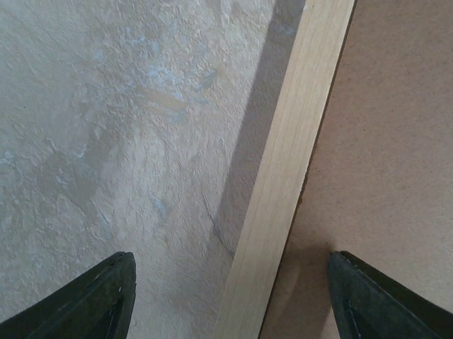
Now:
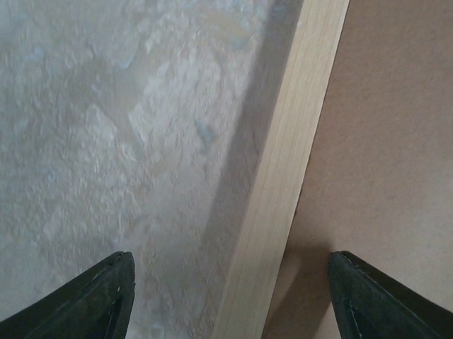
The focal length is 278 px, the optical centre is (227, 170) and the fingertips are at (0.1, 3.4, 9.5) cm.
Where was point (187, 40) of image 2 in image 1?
[129, 122]
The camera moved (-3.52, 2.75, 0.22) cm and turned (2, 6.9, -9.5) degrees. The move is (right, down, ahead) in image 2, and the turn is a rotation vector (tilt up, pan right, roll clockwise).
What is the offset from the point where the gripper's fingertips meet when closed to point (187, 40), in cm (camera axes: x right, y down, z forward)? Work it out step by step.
Match in image 1: (129, 122)
Lens distortion: small
Without the rotation = (129, 122) rotated by (-2, -6.9, 9.5) degrees = (100, 111)
Shift in x = 100 - 187 = -87 px
Pixels from centre = 100 - 227 = -127 px
Depth = (focal length · move right - pixels from centre · move ahead) / shift = (278 · (-3.52) - (-127) · 0.22) / (-87) = (-978.56 - (-27.94)) / (-87) = -950.62 / (-87) = 10.9 cm
Right of the camera = (x - centre x) · depth / focal length = (187 - 227) · 10.9 / 278 = -1.6 cm
Down from the camera = (y - centre y) · depth / focal length = (40 - 170) · 10.9 / 278 = -5.1 cm
Offset = (right, down, depth) - fingertips = (-1.6, -5.1, 10.9) - (0.1, 3.4, 9.5) = (-1.7, -8.5, 1.4) cm
Between the fingers? no
